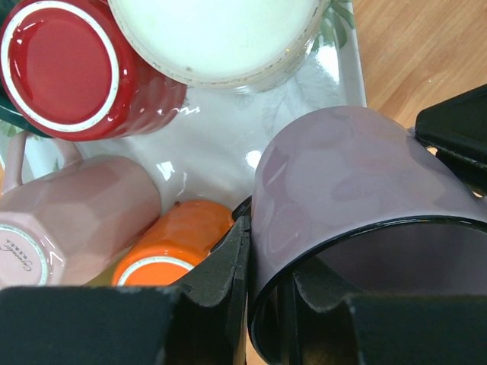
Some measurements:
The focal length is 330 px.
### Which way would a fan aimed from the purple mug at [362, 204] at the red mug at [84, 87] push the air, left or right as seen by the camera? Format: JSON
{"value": "left"}

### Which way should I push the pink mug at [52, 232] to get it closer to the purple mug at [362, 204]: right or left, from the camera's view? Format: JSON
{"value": "right"}

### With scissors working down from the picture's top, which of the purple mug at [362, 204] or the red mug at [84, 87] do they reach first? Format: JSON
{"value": "the red mug"}

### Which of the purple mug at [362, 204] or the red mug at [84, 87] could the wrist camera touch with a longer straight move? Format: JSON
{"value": "the red mug"}

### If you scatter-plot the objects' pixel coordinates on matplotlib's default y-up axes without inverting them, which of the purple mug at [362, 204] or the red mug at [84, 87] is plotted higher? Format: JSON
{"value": "the purple mug"}

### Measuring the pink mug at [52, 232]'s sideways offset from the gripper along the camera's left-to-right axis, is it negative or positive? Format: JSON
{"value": "negative"}

